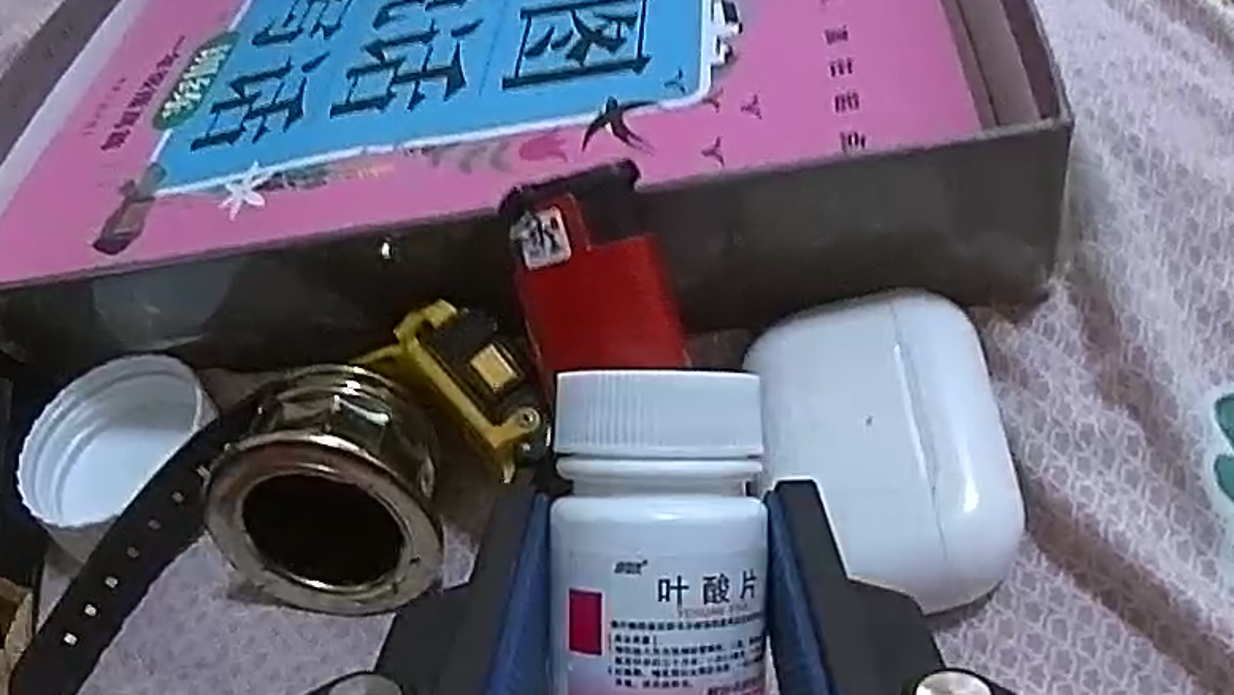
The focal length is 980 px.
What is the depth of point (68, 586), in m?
0.164
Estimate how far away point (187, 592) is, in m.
0.171
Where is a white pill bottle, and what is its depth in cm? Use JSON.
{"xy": [657, 537], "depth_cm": 10.4}
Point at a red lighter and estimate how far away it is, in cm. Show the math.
Pixel: (587, 264)
Edges: (520, 300), (659, 261)
Apparent size = sqrt((659 - 520)^2 + (300 - 261)^2) = 144 px
Physical size ≈ 2.2 cm
Depth = focal length * physical size / apparent size = 980 * 2.2 / 144 = 15.0 cm
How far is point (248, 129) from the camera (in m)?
0.261
